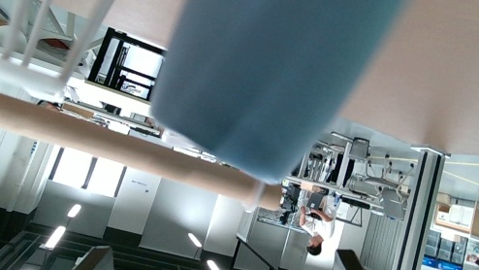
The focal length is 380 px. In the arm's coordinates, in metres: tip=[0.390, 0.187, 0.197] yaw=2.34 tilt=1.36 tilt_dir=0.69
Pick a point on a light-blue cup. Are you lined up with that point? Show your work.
Light-blue cup: at (294, 11)
Spot straight below the gripper: (245, 188)
Offset right in the picture: about -0.001 m
Offset up in the picture: about 0.045 m
Picture right, in the arm's axes = (cos(yaw), sin(yaw)) = (cos(2.34), sin(2.34)) = (-0.696, 0.718)
Picture up, in the arm's axes = (-sin(yaw), cos(yaw)) = (-0.718, -0.696)
Move = offset right * picture right + offset up * picture up = -0.001 * (-0.696, 0.718) + 0.045 * (-0.718, -0.696) = (-0.032, -0.032) m
Goal = tip + move = (0.390, 0.187) + (-0.032, -0.032) = (0.358, 0.155) m
Distance to move = sqrt((-0.032)^2 + (-0.032)^2) = 0.045 m
Lined up (within 0.02 m)? 0.045 >= 0.02, so no
